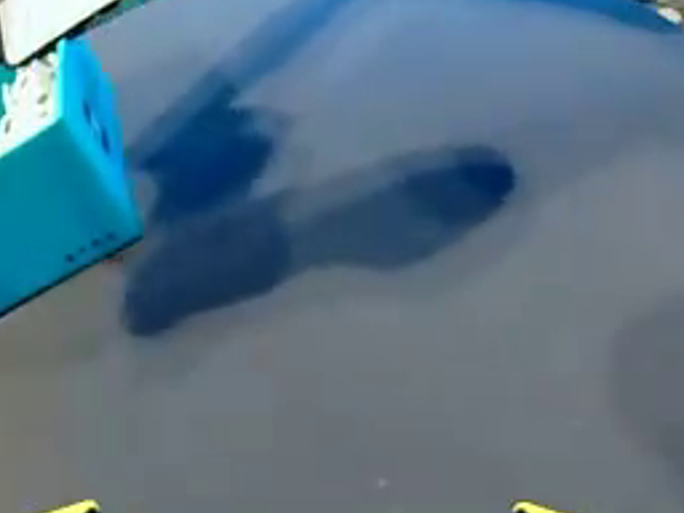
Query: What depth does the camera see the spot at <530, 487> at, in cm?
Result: 27.9 cm.
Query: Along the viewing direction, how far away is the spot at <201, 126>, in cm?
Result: 58.3 cm.
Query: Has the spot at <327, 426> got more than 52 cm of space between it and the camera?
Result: No.
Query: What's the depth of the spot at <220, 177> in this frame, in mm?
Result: 513 mm.
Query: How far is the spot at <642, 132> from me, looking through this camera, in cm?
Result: 44.0 cm.
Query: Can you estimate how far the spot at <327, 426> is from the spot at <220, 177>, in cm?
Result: 27.4 cm.
